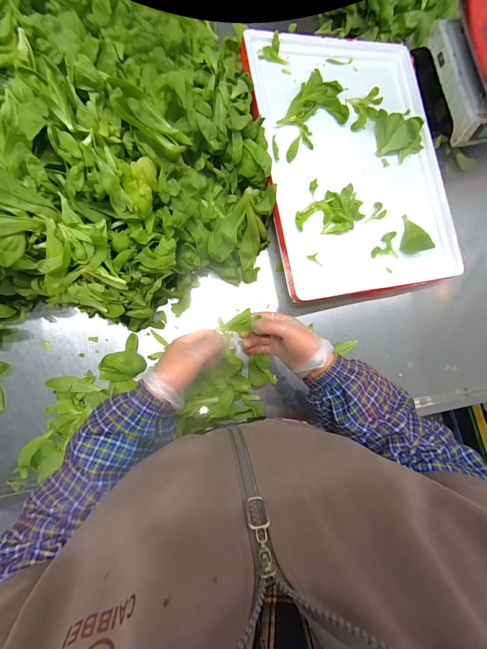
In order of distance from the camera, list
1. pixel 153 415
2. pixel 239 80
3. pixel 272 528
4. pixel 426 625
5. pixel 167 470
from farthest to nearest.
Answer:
pixel 239 80 → pixel 153 415 → pixel 167 470 → pixel 272 528 → pixel 426 625

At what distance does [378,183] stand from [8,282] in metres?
0.694

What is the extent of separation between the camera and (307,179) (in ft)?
1.590

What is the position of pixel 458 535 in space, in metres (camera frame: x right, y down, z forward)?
(0.148, 0.146, 0.172)

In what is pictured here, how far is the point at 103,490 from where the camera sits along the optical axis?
269mm

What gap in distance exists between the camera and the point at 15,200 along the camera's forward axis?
1.028ft

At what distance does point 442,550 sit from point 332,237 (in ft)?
1.487

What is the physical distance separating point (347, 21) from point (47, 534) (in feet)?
3.438

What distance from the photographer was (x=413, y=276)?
502 mm

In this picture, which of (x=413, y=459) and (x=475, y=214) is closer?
(x=413, y=459)

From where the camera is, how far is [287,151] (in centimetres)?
47.9

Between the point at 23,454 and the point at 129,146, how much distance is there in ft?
1.676

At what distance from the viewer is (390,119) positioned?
524mm

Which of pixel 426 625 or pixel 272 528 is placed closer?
pixel 426 625

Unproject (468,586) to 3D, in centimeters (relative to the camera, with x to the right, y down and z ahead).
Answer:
(13.3, 15.5, 14.8)

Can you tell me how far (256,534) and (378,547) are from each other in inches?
3.16

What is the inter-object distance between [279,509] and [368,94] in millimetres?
761

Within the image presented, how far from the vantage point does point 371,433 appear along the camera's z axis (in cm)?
32.2

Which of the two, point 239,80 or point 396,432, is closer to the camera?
point 396,432

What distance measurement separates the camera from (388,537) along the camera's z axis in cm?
16.7

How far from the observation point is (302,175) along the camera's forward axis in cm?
48.3

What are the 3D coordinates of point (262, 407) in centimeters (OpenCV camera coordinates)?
(3.6, 15.7, 47.1)

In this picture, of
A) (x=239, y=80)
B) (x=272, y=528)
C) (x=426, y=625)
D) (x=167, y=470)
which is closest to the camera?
(x=426, y=625)
